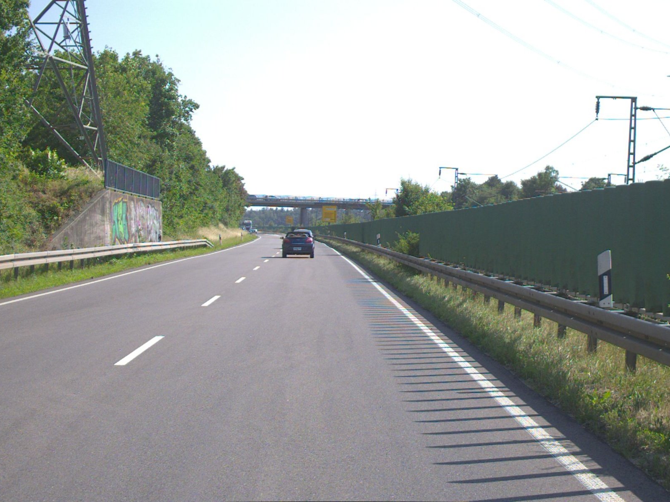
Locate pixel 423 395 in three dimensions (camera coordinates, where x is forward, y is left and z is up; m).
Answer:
(13.04, -0.80, -1.30)

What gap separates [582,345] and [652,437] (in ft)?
22.1

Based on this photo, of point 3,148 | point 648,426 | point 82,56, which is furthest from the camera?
point 82,56

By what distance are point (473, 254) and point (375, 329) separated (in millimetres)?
9224

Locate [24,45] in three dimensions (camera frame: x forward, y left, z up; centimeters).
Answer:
(4757, 1030, 678)

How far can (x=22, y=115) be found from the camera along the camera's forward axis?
46.8 metres

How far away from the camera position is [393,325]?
2261cm

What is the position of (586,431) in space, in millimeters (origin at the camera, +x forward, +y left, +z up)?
(11049, -1936, -1380)

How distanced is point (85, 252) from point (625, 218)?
2757 centimetres

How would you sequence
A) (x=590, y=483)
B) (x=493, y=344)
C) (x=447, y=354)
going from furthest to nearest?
(x=493, y=344), (x=447, y=354), (x=590, y=483)

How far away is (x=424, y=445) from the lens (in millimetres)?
10366

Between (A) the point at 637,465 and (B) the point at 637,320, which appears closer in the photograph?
(A) the point at 637,465

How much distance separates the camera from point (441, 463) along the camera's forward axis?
954cm

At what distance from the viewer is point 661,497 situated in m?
8.39

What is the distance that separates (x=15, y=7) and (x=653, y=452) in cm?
4086

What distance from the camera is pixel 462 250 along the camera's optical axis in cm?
3293

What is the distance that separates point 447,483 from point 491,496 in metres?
0.46

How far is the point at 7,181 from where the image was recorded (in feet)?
151

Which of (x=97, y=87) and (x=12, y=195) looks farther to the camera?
(x=97, y=87)

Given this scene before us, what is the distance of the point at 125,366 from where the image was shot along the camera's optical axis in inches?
608

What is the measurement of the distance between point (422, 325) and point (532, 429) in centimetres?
1170

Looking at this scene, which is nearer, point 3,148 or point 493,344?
point 493,344

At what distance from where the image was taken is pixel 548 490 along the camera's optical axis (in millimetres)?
8606
